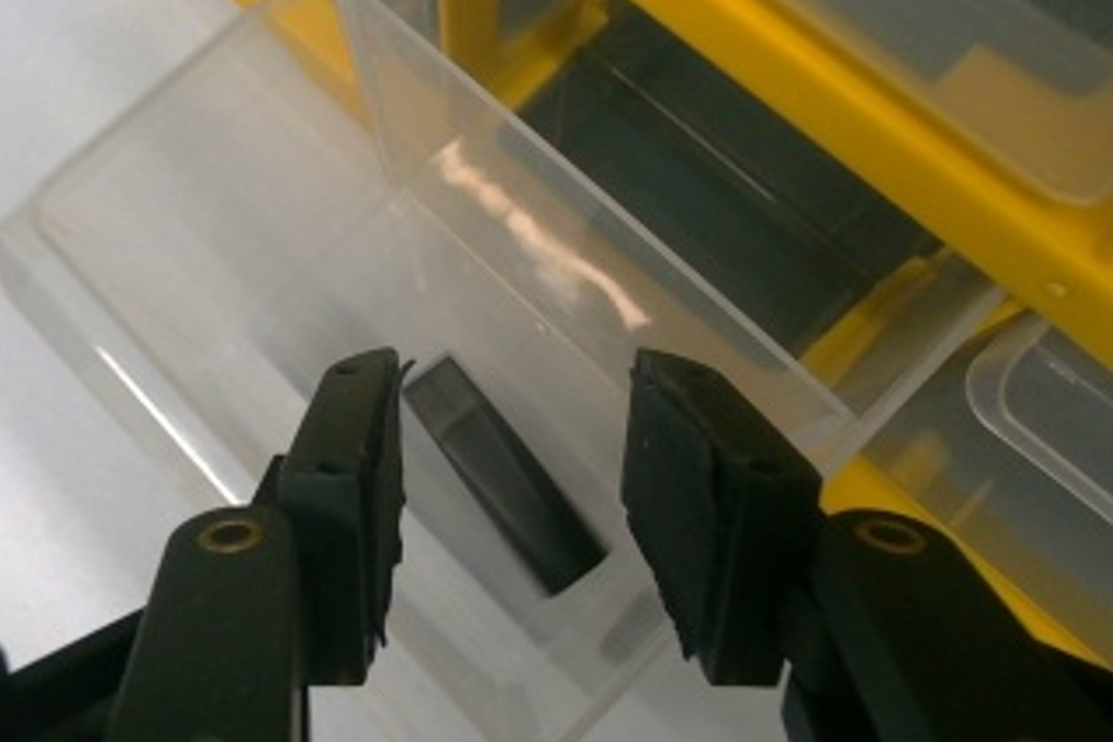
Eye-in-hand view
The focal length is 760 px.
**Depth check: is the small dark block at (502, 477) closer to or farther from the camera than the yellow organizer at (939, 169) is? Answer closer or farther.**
farther

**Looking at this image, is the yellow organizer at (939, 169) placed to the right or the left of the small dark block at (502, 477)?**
right

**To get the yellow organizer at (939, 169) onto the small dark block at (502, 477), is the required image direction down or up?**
down

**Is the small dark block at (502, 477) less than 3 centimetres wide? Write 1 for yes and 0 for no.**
1

